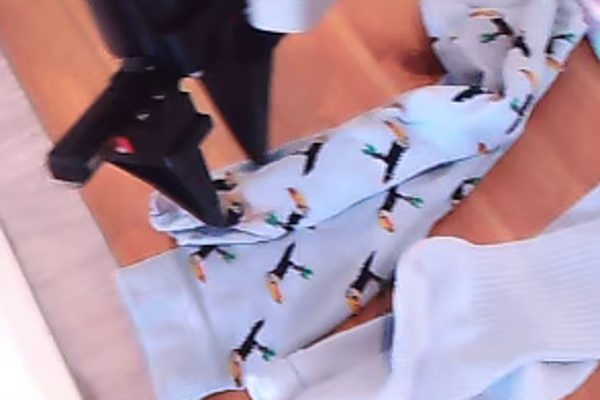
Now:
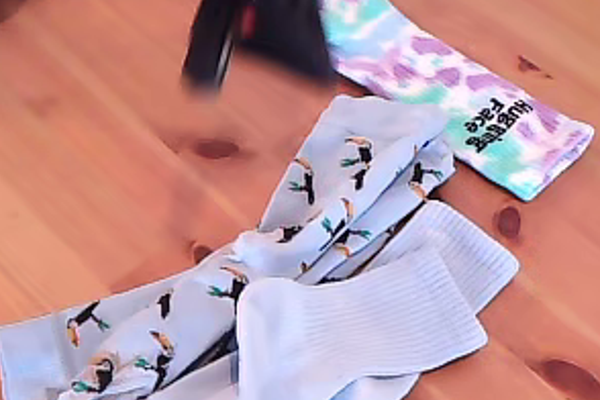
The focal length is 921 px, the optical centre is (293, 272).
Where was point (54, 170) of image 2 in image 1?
hidden
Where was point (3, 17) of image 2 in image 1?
out of view
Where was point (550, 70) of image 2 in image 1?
out of view
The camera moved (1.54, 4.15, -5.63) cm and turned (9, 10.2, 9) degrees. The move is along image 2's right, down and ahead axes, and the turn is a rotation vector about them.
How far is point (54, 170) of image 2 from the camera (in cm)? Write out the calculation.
In image 1: hidden, so can't triangulate
Depth ≈ 57.2 cm
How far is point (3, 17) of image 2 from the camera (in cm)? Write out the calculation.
In image 1: out of view, so can't triangulate
Depth ≈ 64.7 cm
